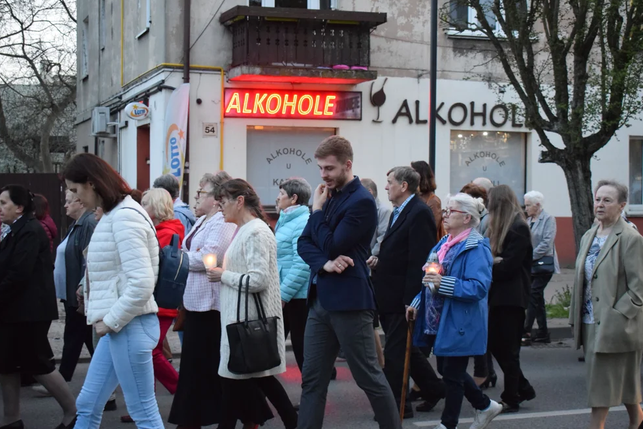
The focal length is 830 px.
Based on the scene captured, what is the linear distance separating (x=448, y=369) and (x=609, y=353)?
3.71ft

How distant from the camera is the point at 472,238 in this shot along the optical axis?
5.99 meters

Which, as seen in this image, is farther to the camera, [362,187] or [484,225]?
[484,225]

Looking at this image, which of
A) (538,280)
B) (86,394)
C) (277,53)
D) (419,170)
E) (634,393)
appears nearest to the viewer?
(86,394)

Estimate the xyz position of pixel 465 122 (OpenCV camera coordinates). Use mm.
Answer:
(2970, -1902, 17022)

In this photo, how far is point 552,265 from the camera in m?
10.0

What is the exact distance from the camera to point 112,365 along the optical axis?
4.71 metres

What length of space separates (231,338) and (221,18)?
11.2 m

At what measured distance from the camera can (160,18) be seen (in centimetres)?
1558

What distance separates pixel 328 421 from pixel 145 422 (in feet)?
7.75

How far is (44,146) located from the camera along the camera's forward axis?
35444mm

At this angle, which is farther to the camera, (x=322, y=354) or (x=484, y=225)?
(x=484, y=225)

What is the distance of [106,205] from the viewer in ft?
15.4

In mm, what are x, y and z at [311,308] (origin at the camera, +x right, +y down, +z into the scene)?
(-63, 604, 5311)

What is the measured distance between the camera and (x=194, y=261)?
592 cm

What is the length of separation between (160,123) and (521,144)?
7621mm

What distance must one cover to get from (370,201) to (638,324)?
222 cm

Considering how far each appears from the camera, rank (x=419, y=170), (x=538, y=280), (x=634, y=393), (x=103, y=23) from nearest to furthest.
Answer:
(x=634, y=393) < (x=419, y=170) < (x=538, y=280) < (x=103, y=23)

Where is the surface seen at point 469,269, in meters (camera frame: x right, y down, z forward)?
(1.05, 0.39, 5.90)

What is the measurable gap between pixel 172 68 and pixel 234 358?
11000 mm

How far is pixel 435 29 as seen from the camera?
36.7 feet

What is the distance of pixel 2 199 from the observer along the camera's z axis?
258 inches

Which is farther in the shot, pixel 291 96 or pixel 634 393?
pixel 291 96
